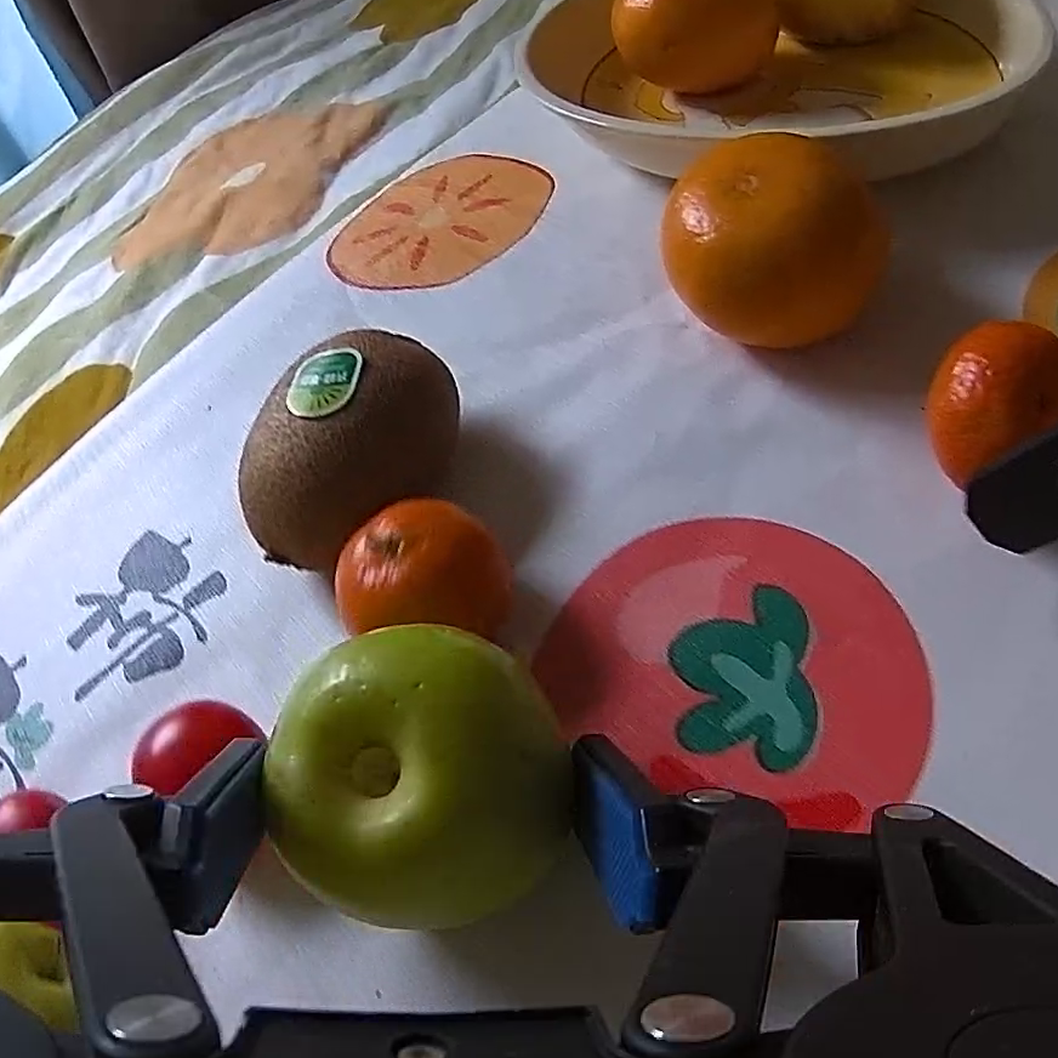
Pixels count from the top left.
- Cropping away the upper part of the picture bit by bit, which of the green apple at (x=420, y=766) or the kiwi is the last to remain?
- The green apple.
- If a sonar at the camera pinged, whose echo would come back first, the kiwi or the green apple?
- The green apple.
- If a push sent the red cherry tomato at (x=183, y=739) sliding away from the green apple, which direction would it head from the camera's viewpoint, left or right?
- Left.
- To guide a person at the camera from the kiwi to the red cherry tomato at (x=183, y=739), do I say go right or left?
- Left.
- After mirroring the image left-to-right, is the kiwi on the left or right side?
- Right.
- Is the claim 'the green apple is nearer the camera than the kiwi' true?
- Yes.
